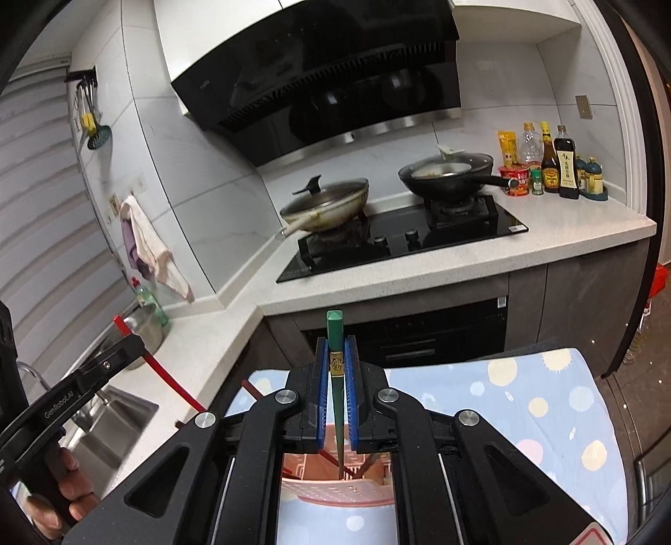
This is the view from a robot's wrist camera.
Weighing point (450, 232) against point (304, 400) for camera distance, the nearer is point (304, 400).
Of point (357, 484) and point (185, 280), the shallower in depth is point (357, 484).
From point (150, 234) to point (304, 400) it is 81.2 cm.
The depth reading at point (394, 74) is 65.0 cm.
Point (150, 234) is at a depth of 63.7 cm.
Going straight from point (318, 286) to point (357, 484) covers 53.3 cm.
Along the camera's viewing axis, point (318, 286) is 68.1 cm out.
